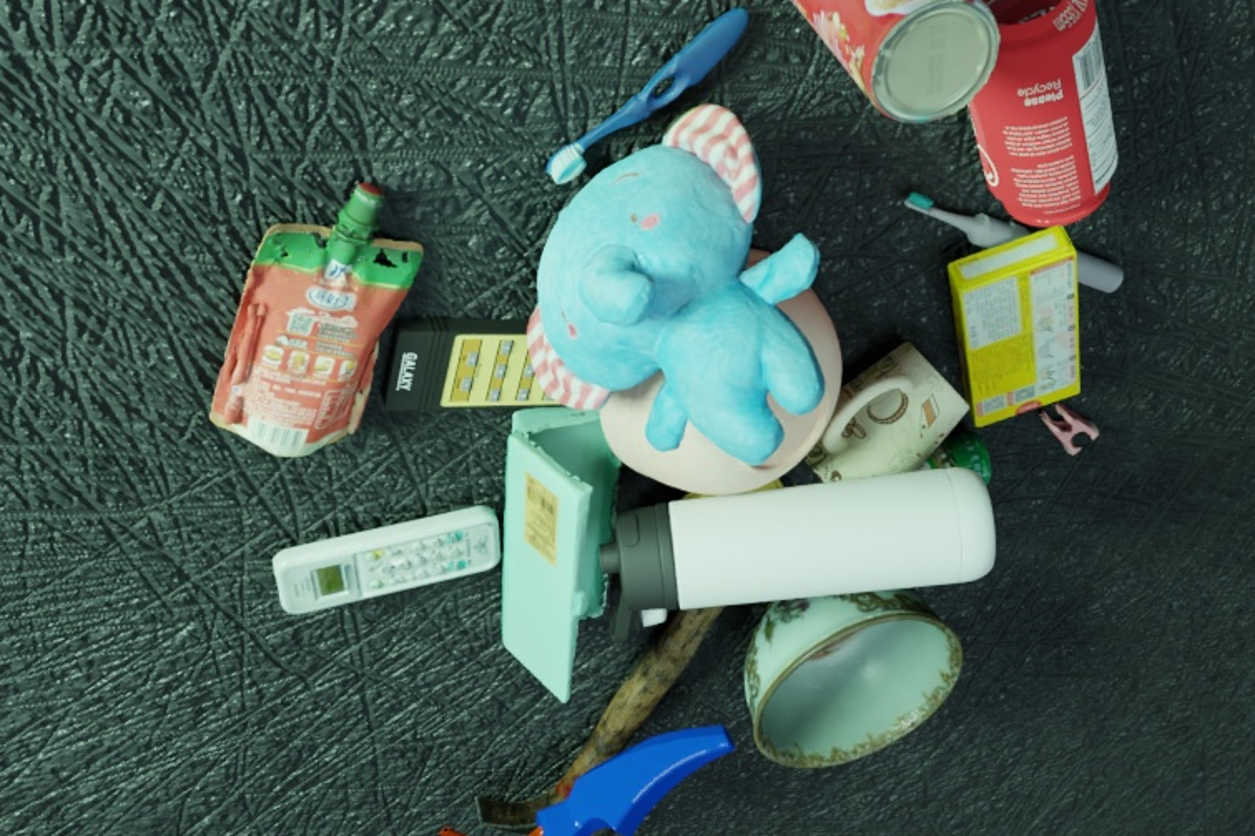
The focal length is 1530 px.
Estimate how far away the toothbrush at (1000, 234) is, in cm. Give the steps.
Edge pixels: (903, 200), (1123, 282)
Real size across the line of sight ≈ 14.4 cm
Size in pixels = √((1123 − 903)² + (282 − 200)²) = 235 px
Distance from the camera = focal length × real size / size in pixels = 1530 × 14.4 / 235 = 93.8 cm
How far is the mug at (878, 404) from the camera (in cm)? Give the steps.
Edge pixels: (935, 368), (822, 482)
Real size across the line of sight ≈ 10.0 cm
Size in pixels = √((935 − 822)² + (482 − 368)²) = 161 px
Distance from the camera = focal length × real size / size in pixels = 1530 × 10.0 / 161 = 95.0 cm
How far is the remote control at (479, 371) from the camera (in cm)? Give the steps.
Edge pixels: (385, 410), (557, 403)
Real size across the line of sight ≈ 9.8 cm
Size in pixels = √((557 − 385)² + (410 − 403)²) = 172 px
Distance from the camera = focal length × real size / size in pixels = 1530 × 9.8 / 172 = 87.2 cm
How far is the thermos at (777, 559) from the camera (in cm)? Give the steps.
Edge pixels: (607, 566), (993, 512)
Real size across the line of sight ≈ 23.4 cm
Size in pixels = √((993 − 607)² + (566 − 512)²) = 390 px
Distance from the camera = focal length × real size / size in pixels = 1530 × 23.4 / 390 = 91.8 cm
